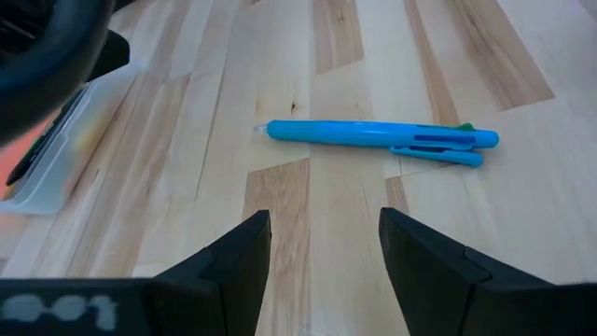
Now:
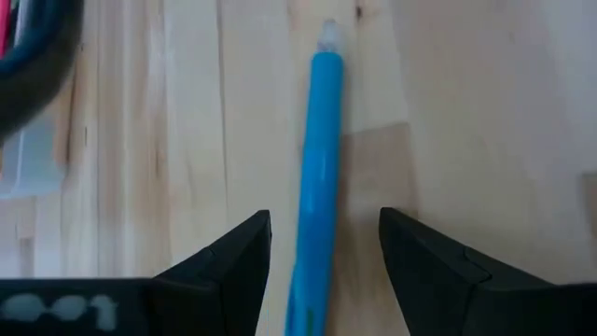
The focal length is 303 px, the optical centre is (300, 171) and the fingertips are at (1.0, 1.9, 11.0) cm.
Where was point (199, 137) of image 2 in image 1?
[184, 173]
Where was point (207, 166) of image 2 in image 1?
[184, 189]
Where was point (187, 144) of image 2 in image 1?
[174, 178]
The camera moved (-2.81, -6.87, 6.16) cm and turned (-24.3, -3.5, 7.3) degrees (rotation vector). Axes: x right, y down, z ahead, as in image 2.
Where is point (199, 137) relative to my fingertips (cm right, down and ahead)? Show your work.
Same point in image 1: (184, 173)
Lens distortion: small
Without the rotation = (184, 173) rotated by (24.3, 3.5, -7.3) degrees = (189, 54)
Parallax in y = 54 − 137 = -83 px
Pixels from centre = 54 − 171 = -117 px
Depth = (focal length × move down − pixels from centre × move ahead) ÷ parallax = (303 × (-6.87) − (-117) × 6.16) ÷ (-83) = (-2081.61 − (-720.72)) ÷ (-83) = -1360.89 ÷ (-83) = 16.4 cm
Right of the camera = (x − centre x) × depth ÷ focal length = (199 − 300) × 16.4 ÷ 303 = -5.5 cm
Down from the camera = (y − centre y) × depth ÷ focal length = (137 − 171) × 16.4 ÷ 303 = -1.8 cm
From the fingertips = (right, down, depth) − fingertips = (-5.5, -1.8, 16.4) − (1.0, 1.9, 11.0) = (-6.5, -3.7, 5.4) cm
Between the fingers? no
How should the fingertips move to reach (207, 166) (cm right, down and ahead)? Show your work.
Same point in image 1: (184, 189)
Lens distortion: small
Without the rotation = (184, 189) rotated by (24.3, 3.5, -7.3) degrees = (194, 71)
Parallax in y = 71 − 166 = -95 px
Pixels from centre = 71 − 171 = -100 px
Depth = (focal length × move down − pixels from centre × move ahead) ÷ parallax = (303 × (-6.87) − (-100) × 6.16) ÷ (-95) = (-2081.61 − (-616)) ÷ (-95) = -1465.61 ÷ (-95) = 15.4 cm
Right of the camera = (x − centre x) × depth ÷ focal length = (207 − 300) × 15.4 ÷ 303 = -4.7 cm
Down from the camera = (y − centre y) × depth ÷ focal length = (166 − 171) × 15.4 ÷ 303 = -0.3 cm
From the fingertips = (right, down, depth) − fingertips = (-4.7, -0.3, 15.4) − (1.0, 1.9, 11.0) = (-5.7, -2.2, 4.4) cm
Between the fingers? no
